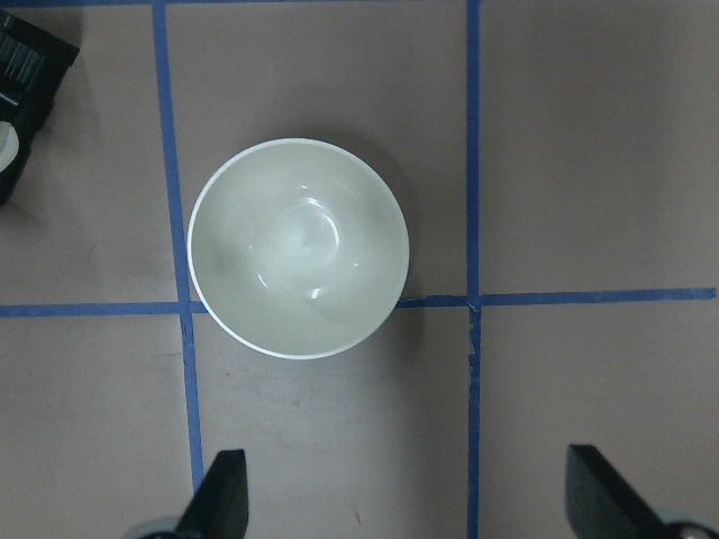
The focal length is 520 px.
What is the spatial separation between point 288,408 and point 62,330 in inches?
7.76

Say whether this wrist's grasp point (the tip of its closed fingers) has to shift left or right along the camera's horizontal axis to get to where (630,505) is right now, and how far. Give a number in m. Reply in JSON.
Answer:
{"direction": "right", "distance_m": 0.046}

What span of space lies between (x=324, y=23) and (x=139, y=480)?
410 millimetres

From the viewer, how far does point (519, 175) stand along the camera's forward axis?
1.379 ft

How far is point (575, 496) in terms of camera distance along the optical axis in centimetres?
13.9

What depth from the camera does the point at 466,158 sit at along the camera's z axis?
41.7 centimetres

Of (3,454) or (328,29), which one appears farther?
(3,454)

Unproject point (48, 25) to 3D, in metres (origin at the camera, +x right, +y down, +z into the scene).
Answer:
(-0.236, -0.186, 0.391)

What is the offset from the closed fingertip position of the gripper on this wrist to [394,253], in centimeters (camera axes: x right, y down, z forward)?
(1.2, -7.2, 23.7)

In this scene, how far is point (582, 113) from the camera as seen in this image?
414 millimetres

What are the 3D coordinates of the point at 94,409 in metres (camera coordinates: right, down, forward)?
(-0.227, 0.117, 0.441)

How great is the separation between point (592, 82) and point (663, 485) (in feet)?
1.180

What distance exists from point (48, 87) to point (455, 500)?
473 millimetres

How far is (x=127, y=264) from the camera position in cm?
42.3

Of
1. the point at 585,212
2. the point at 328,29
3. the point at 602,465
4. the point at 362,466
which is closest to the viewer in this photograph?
the point at 602,465

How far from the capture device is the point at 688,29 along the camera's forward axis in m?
0.405

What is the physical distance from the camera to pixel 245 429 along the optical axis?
0.449 metres

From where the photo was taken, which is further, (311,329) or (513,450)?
(513,450)

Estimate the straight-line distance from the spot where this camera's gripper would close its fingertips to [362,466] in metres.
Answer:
0.319

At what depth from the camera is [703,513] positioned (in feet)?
1.560

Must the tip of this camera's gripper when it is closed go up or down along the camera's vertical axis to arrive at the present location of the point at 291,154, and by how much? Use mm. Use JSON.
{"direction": "up", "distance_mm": 141}

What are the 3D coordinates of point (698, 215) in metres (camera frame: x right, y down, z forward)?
(0.278, -0.047, 0.430)

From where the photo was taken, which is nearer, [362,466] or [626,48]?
[626,48]

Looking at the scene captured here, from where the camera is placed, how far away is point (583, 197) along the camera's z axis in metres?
0.425

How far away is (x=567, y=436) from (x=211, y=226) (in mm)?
350

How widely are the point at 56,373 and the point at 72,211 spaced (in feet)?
0.449

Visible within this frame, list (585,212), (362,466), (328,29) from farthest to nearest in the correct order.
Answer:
1. (362,466)
2. (585,212)
3. (328,29)
